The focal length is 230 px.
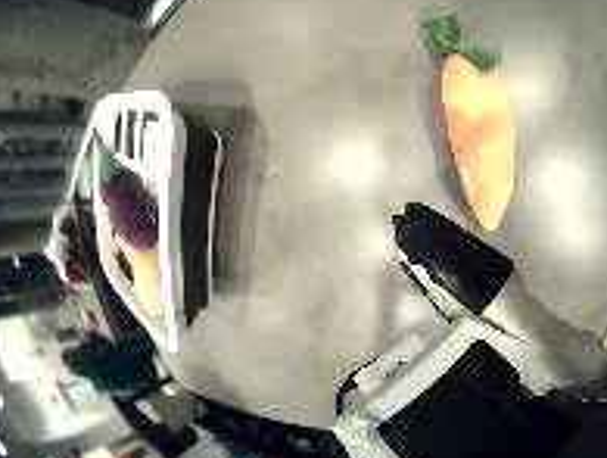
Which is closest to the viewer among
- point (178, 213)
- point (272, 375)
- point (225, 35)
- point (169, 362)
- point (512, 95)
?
point (512, 95)

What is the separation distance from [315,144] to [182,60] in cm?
36.8

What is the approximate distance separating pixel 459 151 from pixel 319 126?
0.16 meters

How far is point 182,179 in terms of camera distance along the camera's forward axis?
0.841 feet

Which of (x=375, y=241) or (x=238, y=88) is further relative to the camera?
(x=238, y=88)

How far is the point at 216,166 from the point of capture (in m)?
0.32

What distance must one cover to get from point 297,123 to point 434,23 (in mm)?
201

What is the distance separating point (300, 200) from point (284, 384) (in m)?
0.34

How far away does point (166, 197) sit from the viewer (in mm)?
236

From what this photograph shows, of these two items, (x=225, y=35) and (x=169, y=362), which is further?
(x=169, y=362)

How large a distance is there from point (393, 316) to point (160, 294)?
0.32 metres

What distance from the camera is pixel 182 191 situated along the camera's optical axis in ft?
0.86

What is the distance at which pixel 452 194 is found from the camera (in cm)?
20.8

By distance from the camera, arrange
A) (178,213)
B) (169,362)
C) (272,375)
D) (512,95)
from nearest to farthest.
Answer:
1. (512,95)
2. (178,213)
3. (272,375)
4. (169,362)

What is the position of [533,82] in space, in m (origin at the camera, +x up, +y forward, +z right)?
(0.132, 0.134, 0.231)

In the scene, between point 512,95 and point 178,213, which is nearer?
point 512,95

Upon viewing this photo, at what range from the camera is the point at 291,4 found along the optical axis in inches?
9.29

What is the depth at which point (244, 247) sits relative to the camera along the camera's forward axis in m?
0.37

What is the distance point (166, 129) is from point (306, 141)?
0.16 meters

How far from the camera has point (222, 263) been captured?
403mm

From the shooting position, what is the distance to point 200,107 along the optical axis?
362 millimetres

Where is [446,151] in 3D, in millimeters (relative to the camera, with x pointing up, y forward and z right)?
(73, 200, 144)

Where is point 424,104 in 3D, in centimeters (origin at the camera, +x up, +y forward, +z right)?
(12.4, 19.8, 12.5)
